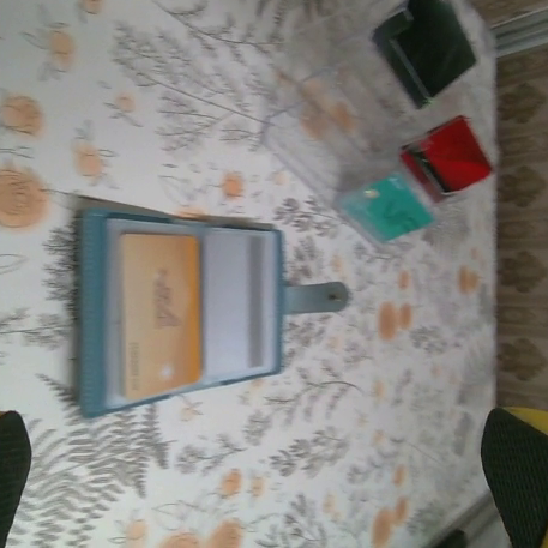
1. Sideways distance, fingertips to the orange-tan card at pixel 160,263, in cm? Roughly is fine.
Left: 5cm
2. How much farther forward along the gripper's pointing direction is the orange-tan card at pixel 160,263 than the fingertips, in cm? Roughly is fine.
16cm
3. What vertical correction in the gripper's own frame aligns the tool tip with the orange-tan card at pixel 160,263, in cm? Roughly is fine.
Down: 4cm
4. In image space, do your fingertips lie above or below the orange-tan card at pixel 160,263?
Below
